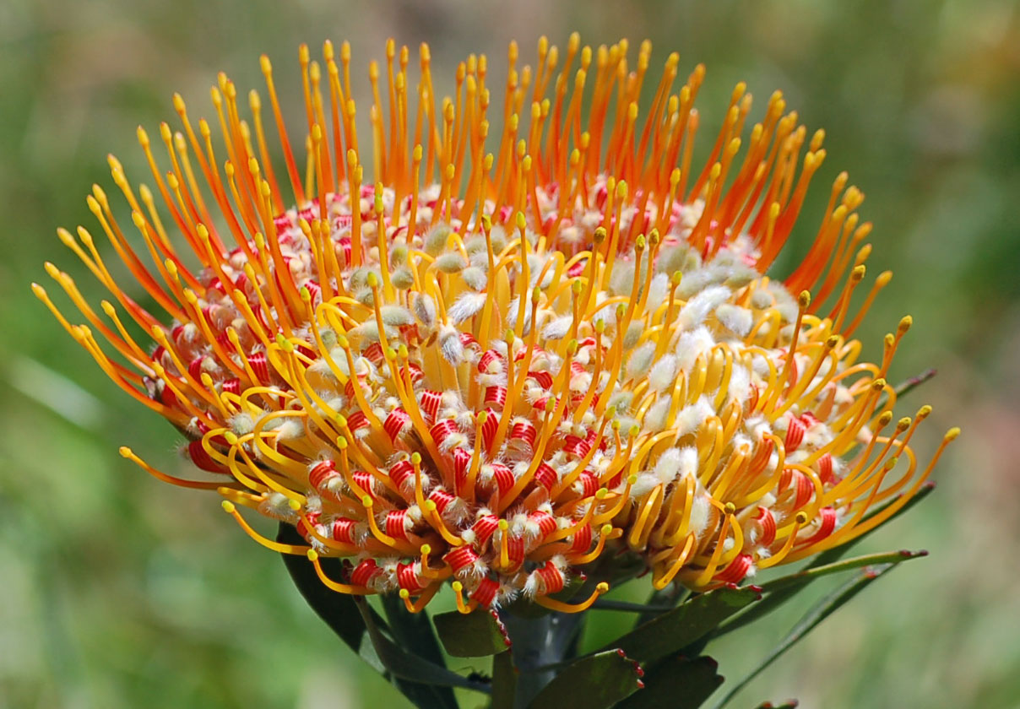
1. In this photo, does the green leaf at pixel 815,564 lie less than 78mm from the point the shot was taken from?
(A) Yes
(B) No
B
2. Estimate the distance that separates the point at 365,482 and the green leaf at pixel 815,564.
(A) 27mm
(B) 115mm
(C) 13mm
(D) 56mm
D
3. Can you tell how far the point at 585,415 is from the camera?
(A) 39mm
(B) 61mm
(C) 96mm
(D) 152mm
D
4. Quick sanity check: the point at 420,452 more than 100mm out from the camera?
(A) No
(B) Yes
B
